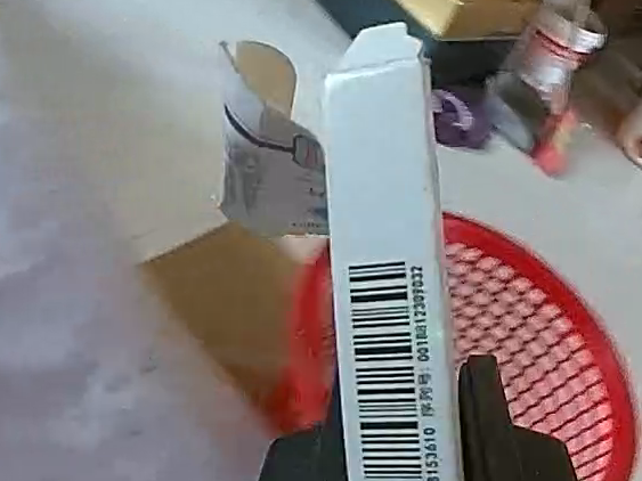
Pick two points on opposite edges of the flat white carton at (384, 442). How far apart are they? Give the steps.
True span ≈ 1.4 cm
Edge pixels: (342, 447), (460, 435)
Span in pixels = √((460 - 342)² + (447 - 435)²) = 119 px
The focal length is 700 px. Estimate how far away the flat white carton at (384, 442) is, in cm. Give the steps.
Distance = focal length × true span / span in pixels = 700 × 1.4 / 119 = 8.2 cm
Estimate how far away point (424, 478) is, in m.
0.079
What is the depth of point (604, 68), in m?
3.037
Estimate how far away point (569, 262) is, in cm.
193.0
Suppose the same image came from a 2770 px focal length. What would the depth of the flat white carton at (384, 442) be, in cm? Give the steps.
Distance = focal length × true span / span in pixels = 2770 × 1.4 / 119 = 32.6 cm
